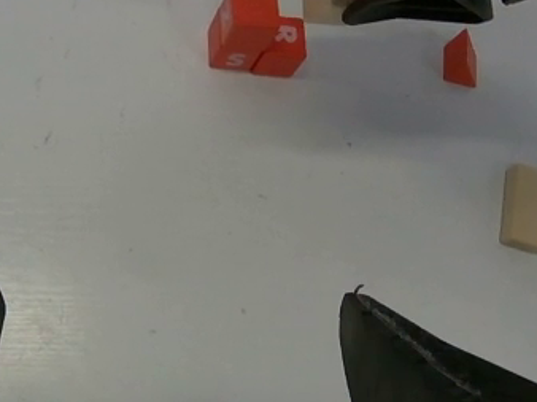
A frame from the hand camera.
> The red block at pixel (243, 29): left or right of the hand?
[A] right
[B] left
A
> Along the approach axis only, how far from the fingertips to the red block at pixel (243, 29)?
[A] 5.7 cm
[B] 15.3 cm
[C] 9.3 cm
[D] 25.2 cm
D
